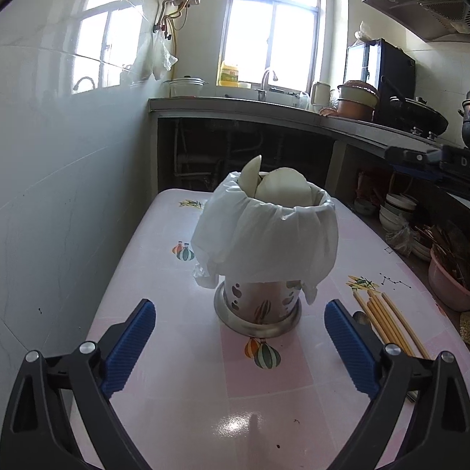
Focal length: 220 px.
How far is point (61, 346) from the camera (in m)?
0.378
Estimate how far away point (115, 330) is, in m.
0.080
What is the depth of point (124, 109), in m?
0.666
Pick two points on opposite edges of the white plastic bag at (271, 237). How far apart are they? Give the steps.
Actual size ≈ 12.7 cm
Edge pixels: (196, 225), (337, 248)
Size in the image = √((337 − 196)² + (248 − 225)²) = 143 px
